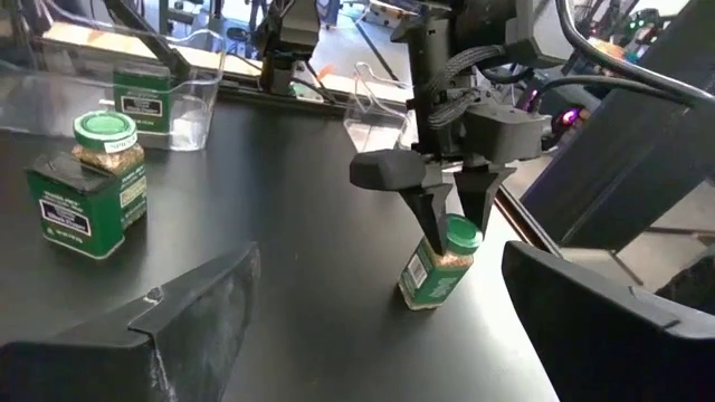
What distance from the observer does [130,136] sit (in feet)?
0.99

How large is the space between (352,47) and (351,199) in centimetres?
359.4

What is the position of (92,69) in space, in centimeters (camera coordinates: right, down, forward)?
(-37.2, -18.2, 50.9)

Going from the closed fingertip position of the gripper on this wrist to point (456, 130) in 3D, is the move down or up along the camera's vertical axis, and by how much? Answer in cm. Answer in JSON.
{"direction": "up", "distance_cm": 7.6}

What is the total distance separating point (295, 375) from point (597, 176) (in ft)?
5.86

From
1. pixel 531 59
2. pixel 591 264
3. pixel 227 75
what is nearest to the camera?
pixel 531 59

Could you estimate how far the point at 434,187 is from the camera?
11.93 inches

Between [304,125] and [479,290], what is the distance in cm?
37.6

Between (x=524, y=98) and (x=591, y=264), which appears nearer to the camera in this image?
(x=591, y=264)

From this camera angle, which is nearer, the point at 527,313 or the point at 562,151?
the point at 527,313

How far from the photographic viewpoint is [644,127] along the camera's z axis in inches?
59.05

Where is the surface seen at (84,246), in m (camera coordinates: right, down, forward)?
(-0.238, 0.042, 0.316)

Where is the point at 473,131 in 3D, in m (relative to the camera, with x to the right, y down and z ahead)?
(0.096, -0.055, 0.295)

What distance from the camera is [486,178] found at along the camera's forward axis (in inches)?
13.58

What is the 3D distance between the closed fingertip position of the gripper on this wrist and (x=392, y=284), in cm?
31.4

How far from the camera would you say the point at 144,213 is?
378 mm

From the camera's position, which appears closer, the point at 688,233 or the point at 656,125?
the point at 656,125

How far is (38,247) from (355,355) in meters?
0.30

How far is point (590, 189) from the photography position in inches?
66.76

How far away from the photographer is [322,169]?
53.6 centimetres

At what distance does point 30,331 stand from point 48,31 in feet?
1.57

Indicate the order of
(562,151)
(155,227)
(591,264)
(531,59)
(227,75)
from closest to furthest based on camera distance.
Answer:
(531,59) < (155,227) < (227,75) < (562,151) < (591,264)

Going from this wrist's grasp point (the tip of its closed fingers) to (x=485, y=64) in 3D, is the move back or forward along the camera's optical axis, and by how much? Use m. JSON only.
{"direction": "forward", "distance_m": 0.171}

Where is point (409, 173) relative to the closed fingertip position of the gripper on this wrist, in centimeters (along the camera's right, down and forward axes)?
(3.1, -3.8, 17.5)

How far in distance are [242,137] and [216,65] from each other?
0.14m

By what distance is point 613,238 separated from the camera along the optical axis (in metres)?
2.10

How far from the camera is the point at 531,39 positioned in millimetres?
236
